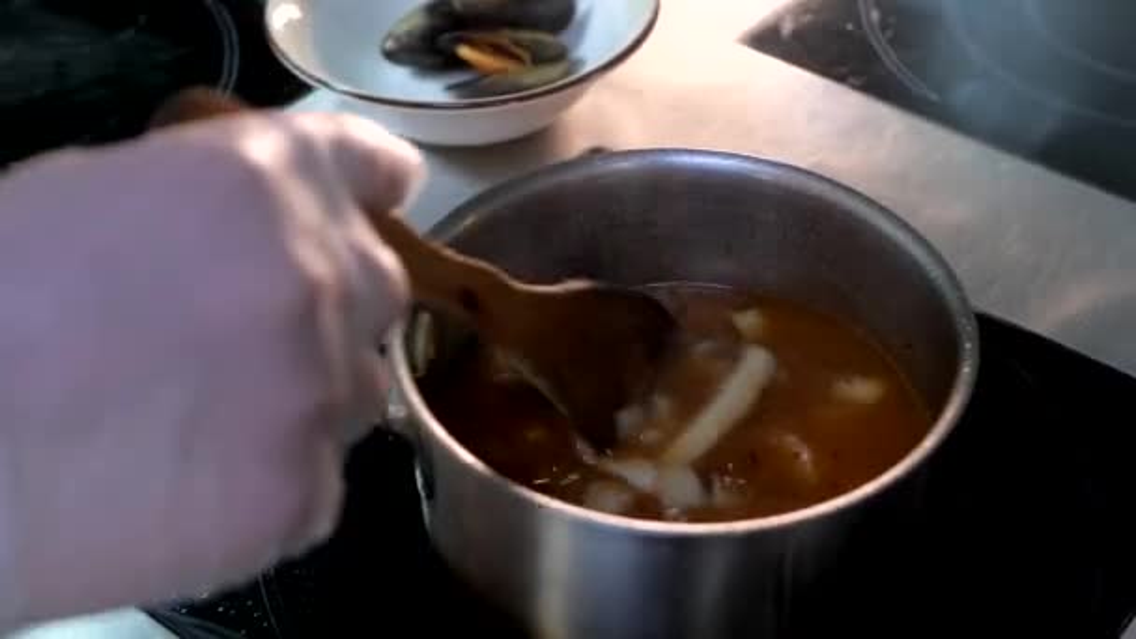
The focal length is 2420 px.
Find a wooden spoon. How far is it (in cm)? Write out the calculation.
Position in the image: (518, 314)
Edges: (167, 105), (649, 389)
Span in the image = √((649 − 167)² + (389 − 105)²) = 559 px
True span ≈ 19.0 cm
Distance = focal length × true span ÷ span in the image = 2420 × 19.0 ÷ 559 = 82.3 cm
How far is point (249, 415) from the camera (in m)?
0.649
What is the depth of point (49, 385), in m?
0.640
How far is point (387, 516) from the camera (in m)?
0.860
